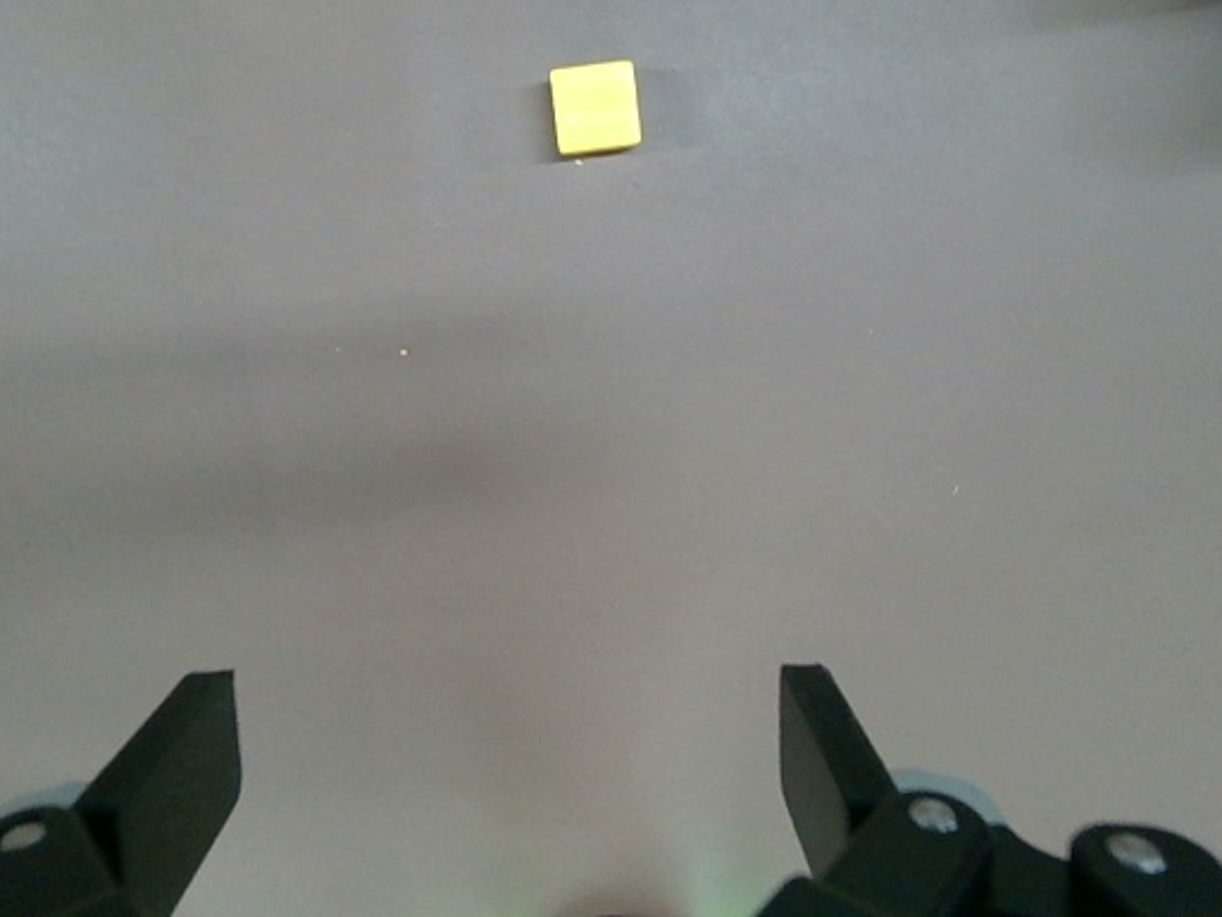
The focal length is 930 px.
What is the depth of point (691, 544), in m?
0.65
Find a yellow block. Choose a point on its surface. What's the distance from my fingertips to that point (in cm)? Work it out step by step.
Where the fingertips would meet: at (509, 684), depth ≈ 16.4 cm
Yellow block: at (594, 96), depth ≈ 54.9 cm
Ahead = object depth - fingertip depth = 54.9 - 16.4 = 38.5 cm
Right of the fingertips ≈ 2.5 cm
Down from the fingertips ≈ -21.0 cm
Straight-line distance = √(ahead² + right² + down²) = √(38.5² + 2.5² + (-21.0)²) = 43.9 cm
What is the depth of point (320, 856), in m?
0.70
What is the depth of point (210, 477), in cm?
64.3
